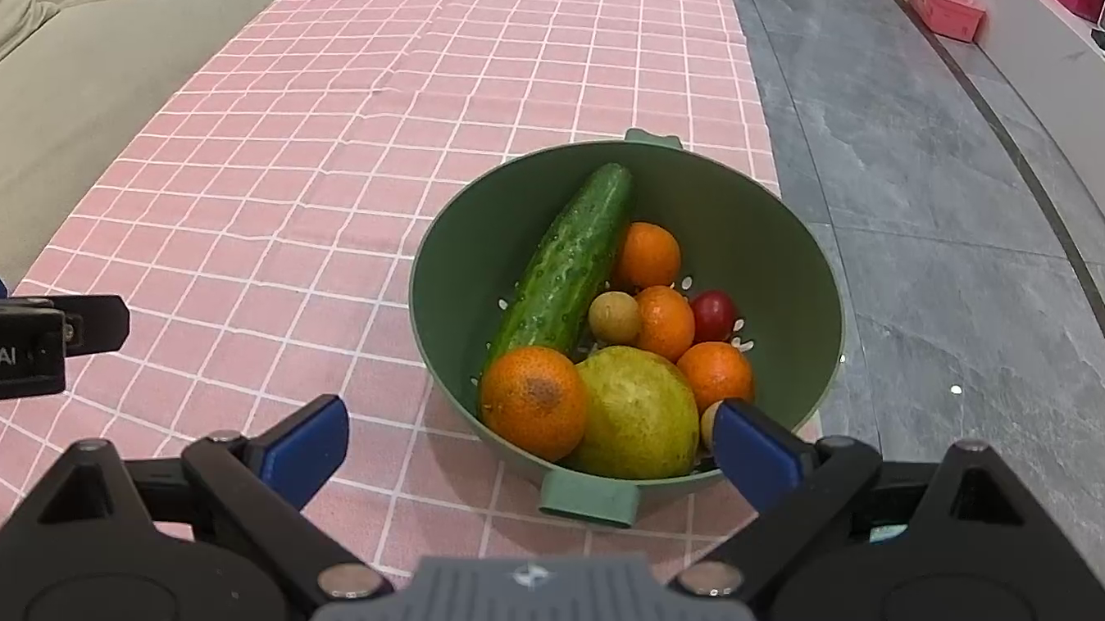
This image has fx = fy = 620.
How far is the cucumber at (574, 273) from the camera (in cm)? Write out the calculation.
Real size: about 3.6 cm
Endpoints: (533, 254), (601, 286)
Size in the image = sqrt((601 - 533)^2 + (286 - 254)^2) = 75 px
Depth = focal length * real size / size in the image = 620 * 3.6 / 75 = 29.8 cm
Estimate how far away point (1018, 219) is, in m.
1.006
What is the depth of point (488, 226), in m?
0.323
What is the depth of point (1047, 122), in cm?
124.8
